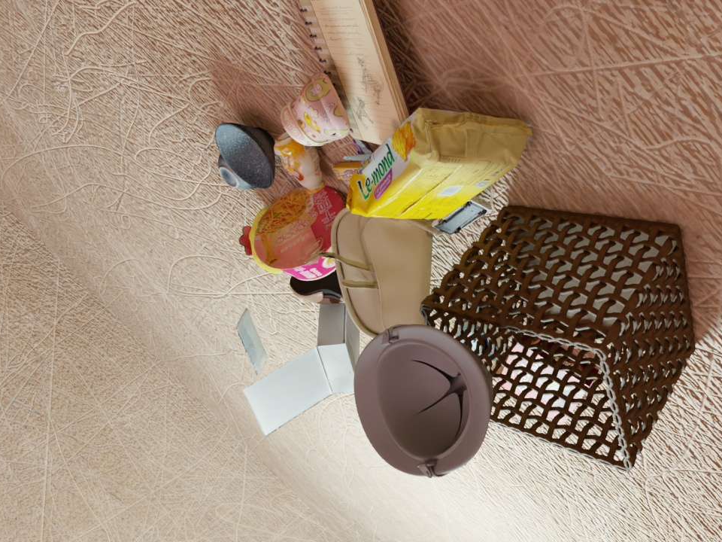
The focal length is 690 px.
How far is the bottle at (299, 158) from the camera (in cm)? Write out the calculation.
Edge pixels: (275, 142), (324, 184)
Real span ≈ 10.9 cm
Span in pixels = √((324 − 275)² + (184 − 142)²) = 65 px
Depth = focal length × real span / span in pixels = 690 × 10.9 / 65 = 115.7 cm
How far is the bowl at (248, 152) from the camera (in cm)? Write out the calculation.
Edge pixels: (245, 125), (245, 189)
Real span ≈ 11.5 cm
Span in pixels = 189 − 125 = 64 px
Depth = focal length × real span / span in pixels = 690 × 11.5 / 64 = 124.0 cm
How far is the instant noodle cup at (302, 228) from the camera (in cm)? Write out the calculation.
Edge pixels: (248, 235), (330, 234)
Real span ≈ 14.6 cm
Span in pixels = √((330 − 248)² + (235 − 234)²) = 82 px
Depth = focal length × real span / span in pixels = 690 × 14.6 / 82 = 122.9 cm
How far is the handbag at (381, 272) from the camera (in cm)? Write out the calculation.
Edge pixels: (375, 217), (375, 336)
Real span ≈ 19.0 cm
Span in pixels = 336 − 217 = 119 px
Depth = focal length × real span / span in pixels = 690 × 19.0 / 119 = 110.2 cm
